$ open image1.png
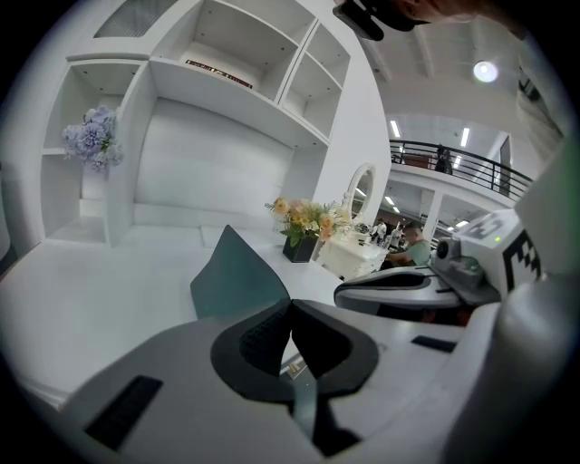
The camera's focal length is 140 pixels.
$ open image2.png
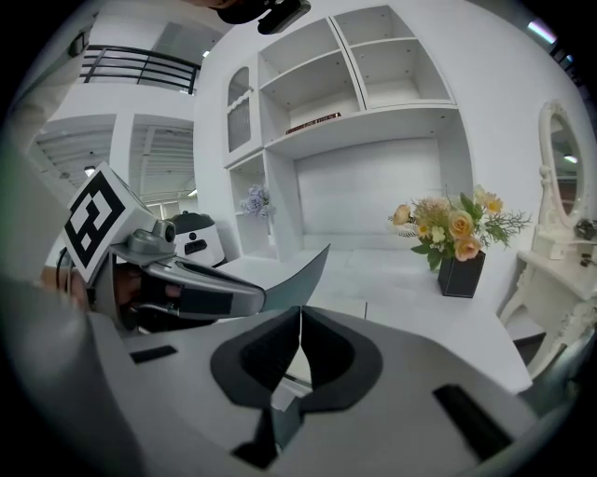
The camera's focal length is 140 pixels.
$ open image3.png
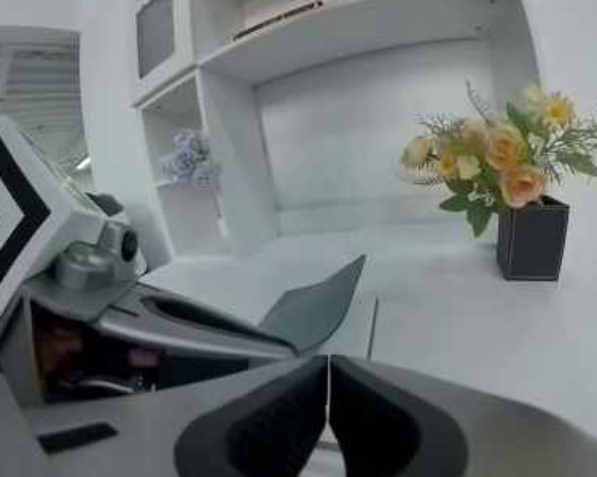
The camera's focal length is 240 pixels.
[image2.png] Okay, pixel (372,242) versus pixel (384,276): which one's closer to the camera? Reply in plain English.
Pixel (384,276) is closer.
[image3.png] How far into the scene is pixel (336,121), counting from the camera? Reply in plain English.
Maybe 652mm.
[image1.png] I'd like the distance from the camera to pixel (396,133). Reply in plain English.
About 2873mm from the camera.
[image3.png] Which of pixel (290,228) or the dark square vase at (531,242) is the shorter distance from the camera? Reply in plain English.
Should be the dark square vase at (531,242).
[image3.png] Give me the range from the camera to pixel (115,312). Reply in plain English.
That's 91mm.
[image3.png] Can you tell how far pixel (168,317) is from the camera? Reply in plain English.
Around 112mm.
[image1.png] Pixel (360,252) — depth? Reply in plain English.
It's about 1027mm away.
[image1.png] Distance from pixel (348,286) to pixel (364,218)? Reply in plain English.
Roughly 1736mm in a straight line.
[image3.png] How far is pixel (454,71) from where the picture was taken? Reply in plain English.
472mm.
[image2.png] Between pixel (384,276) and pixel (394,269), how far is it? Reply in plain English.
Best guess: 59mm.
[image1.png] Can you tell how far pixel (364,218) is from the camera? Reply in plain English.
That's 1591mm.
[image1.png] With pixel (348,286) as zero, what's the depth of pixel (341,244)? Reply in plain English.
By about 974mm.
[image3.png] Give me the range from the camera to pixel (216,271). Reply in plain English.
It's 606mm away.
